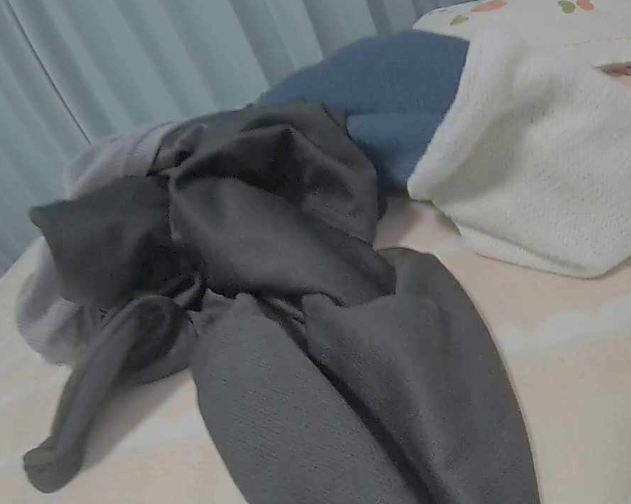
Which of point (83, 282) or point (207, 108) is the shorter distance from the camera?
Answer: point (83, 282)
Tell me the distance between point (532, 323) and point (83, 282). Give it in cm. Leave out the unit.
Answer: 25.0
Need the farther of point (628, 192) and point (471, 425) from the camera.
Answer: point (628, 192)
Pick the farther one: point (532, 323) or point (327, 271).
Answer: point (327, 271)
Distance from camera to point (472, 381): does it exceed 30 cm?
Answer: nope
Point (628, 192) from point (327, 271), distance (cm)? Leave out the unit.
Answer: 13.6
If you stretched a string from point (472, 381) straight to point (471, 425), how long would it be (cm)? Leave out the unit.
Answer: 1.6
